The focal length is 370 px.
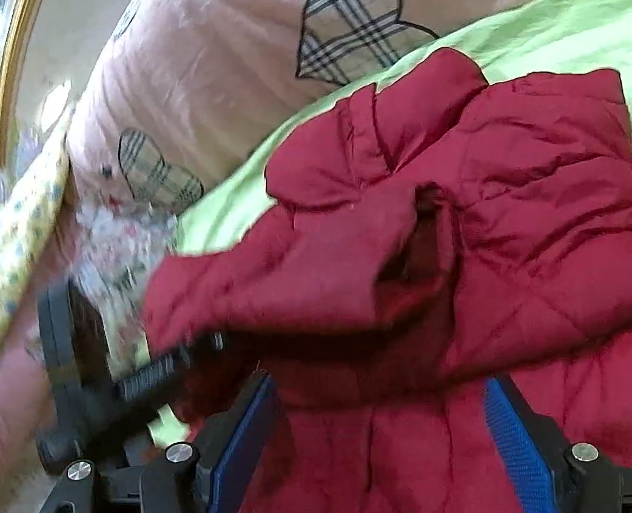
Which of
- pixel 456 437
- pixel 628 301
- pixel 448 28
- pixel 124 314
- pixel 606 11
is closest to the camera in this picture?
pixel 628 301

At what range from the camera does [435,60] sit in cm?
32.1

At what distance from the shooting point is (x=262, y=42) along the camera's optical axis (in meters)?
0.437

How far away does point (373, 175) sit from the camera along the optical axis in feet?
1.107

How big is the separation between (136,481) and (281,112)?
0.532 meters

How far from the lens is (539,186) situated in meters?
0.181

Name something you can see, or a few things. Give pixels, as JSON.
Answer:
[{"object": "jacket", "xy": [551, 259]}]

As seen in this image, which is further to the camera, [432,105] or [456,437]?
[432,105]

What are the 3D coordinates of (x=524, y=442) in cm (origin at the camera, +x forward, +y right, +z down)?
(7.1, 4.9, 4.5)

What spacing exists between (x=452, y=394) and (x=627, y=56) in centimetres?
34.2

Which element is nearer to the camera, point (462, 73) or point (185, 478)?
point (185, 478)

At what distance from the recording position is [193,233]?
0.684 meters

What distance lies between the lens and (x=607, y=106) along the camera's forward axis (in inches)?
6.50

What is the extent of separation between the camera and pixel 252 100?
0.516 m

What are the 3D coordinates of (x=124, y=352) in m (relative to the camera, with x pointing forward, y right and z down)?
(0.676, -0.399, 0.186)

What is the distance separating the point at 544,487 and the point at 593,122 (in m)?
0.206

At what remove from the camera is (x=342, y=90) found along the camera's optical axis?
1.601 ft

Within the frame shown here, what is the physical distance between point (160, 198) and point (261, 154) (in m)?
0.260
